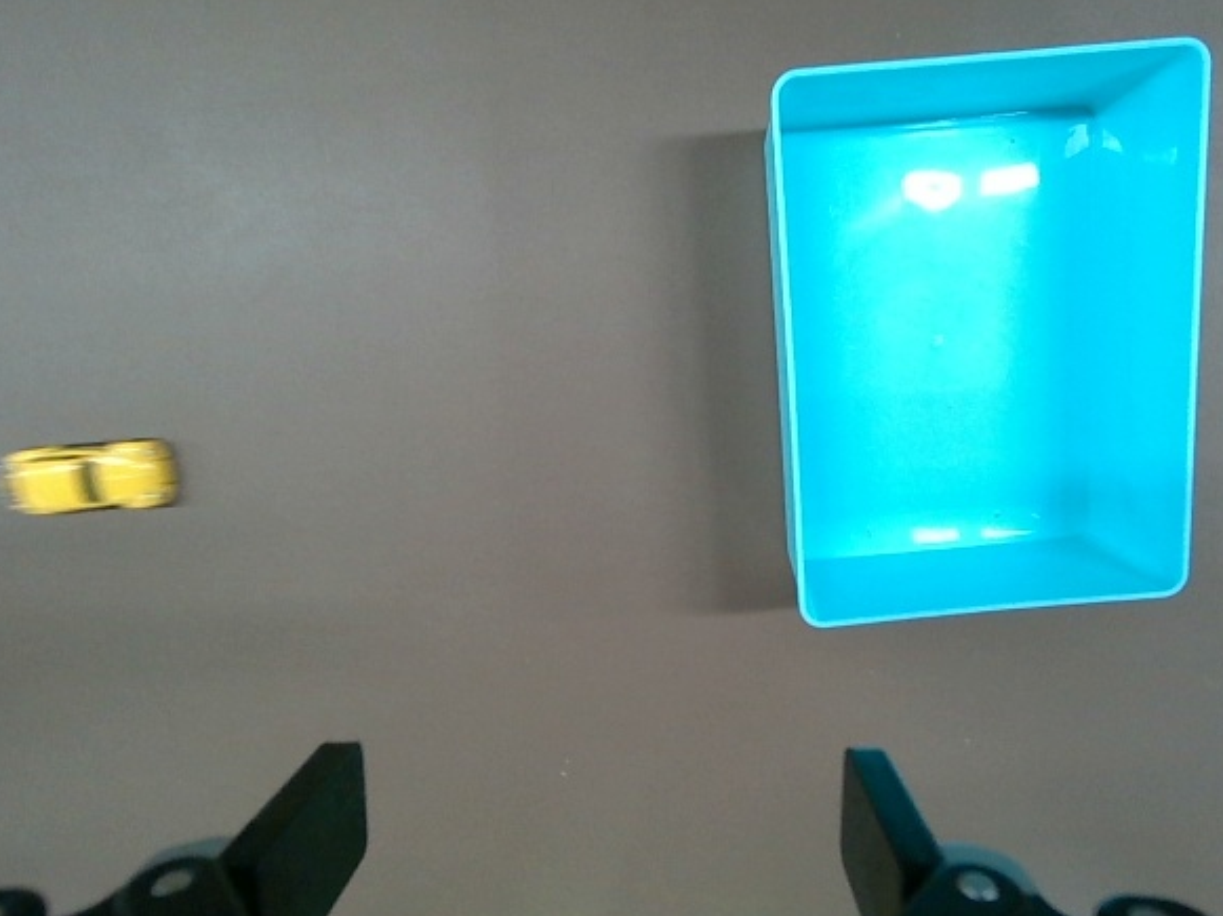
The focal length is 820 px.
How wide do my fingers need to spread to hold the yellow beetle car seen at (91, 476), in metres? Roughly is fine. 0.05 metres.
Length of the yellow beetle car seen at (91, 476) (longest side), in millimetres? 126 millimetres.
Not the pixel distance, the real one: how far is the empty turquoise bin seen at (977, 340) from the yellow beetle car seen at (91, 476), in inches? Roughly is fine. 25 inches.
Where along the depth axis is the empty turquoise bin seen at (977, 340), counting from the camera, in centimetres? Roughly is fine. 57 centimetres.
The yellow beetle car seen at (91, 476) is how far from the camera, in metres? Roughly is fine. 0.56 metres.
